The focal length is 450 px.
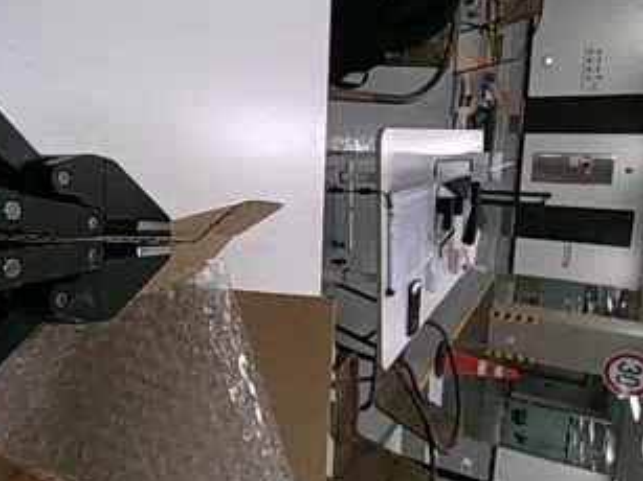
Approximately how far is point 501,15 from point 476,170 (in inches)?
124.31

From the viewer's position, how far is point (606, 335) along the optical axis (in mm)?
6861

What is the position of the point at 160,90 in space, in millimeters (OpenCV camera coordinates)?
(-118, -110, 340)

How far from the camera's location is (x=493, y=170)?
1.352m

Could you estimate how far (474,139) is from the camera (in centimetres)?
173.8

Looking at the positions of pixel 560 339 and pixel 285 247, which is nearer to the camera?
pixel 285 247

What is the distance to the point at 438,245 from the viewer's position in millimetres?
1409

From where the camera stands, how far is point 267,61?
0.438m

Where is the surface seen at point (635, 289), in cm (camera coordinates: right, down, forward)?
(609.7, 95.7, 833.6)

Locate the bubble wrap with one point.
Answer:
(137, 387)

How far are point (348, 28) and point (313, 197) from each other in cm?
73.4

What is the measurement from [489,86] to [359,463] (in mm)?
4395

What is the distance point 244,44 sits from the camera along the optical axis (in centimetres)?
40.8

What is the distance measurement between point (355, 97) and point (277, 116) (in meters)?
0.660

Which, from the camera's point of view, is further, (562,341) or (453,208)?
(562,341)

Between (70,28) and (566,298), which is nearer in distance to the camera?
(70,28)

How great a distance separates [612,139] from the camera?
8.152 m

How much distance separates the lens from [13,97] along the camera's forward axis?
0.260 meters
